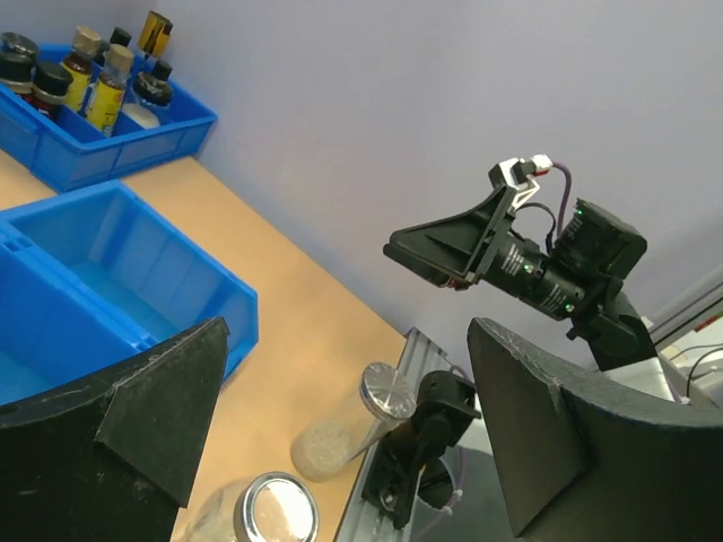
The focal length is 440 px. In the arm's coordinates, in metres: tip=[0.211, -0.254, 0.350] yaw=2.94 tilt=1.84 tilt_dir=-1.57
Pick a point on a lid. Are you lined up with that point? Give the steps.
Lid: at (277, 508)
Spot straight below the gripper: below the picture
Gap right in the picture ~ 0.089 m
Gap up in the picture ~ 0.078 m
Picture right, in the arm's axes = (cos(yaw), sin(yaw)) = (cos(2.94), sin(2.94)) = (-0.980, 0.200)
Picture up, in the arm's axes = (-sin(yaw), cos(yaw)) = (-0.200, -0.980)
Move = gap right * picture right + gap up * picture up = 0.089 * (-0.980, 0.200) + 0.078 * (-0.200, -0.980) = (-0.103, -0.059) m
Target = tip + move = (0.211, -0.254) + (-0.103, -0.059) = (0.108, -0.313) m
Length of the move = sqrt((-0.103)**2 + (-0.059)**2) = 0.119 m
Lined up (within 0.02 m)? 0.119 >= 0.02, so no
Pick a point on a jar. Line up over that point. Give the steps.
Jar: at (380, 401)
Spot straight below the gripper: below the picture
Gap right in the picture ~ 0.157 m
Gap up in the picture ~ 0.187 m
Picture right, in the arm's axes = (cos(yaw), sin(yaw)) = (cos(2.94), sin(2.94)) = (-0.980, 0.200)
Picture up, in the arm's axes = (-sin(yaw), cos(yaw)) = (-0.200, -0.980)
Move = gap right * picture right + gap up * picture up = 0.157 * (-0.980, 0.200) + 0.187 * (-0.200, -0.980) = (-0.191, -0.152) m
Target = tip + move = (0.211, -0.254) + (-0.191, -0.152) = (0.020, -0.406) m
Length of the move = sqrt((-0.191)**2 + (-0.152)**2) = 0.244 m
Lined up before moving (within 0.02 m)? 0.244 >= 0.02, so no
